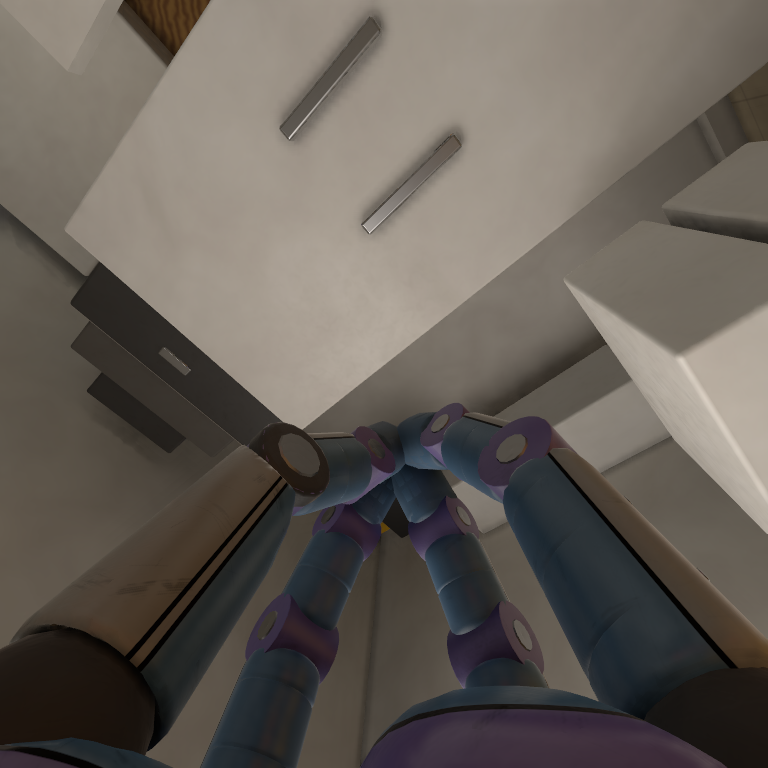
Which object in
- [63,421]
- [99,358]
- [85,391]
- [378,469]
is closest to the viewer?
[378,469]

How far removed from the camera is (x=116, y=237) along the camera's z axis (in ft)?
3.851

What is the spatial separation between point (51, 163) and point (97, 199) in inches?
37.99

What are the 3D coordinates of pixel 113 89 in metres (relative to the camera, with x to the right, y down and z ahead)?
(-1.077, -1.173, 1.579)

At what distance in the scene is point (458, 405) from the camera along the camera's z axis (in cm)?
13.6

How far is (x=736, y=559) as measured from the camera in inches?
50.54

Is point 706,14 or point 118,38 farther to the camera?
point 118,38

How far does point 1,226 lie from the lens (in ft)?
6.158

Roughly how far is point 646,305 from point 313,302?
865mm

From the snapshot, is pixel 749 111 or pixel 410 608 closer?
pixel 749 111

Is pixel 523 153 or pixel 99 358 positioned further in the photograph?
pixel 99 358

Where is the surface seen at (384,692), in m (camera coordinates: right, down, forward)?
(0.002, 1.435, 1.843)

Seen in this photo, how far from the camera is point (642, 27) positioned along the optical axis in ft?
2.889

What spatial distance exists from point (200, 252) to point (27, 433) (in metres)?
0.989

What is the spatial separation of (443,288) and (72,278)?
196.7cm

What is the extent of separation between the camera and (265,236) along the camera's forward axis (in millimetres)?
1143

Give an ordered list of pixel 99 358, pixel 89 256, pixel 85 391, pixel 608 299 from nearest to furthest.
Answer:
pixel 608 299 → pixel 99 358 → pixel 85 391 → pixel 89 256

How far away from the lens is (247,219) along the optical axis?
1.125 m

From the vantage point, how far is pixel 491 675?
0.112m

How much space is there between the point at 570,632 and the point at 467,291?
1.179 metres

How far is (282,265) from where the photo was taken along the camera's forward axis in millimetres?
1178

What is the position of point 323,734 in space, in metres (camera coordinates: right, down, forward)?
(-0.249, 1.444, 1.633)

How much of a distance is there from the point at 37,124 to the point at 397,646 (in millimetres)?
2851
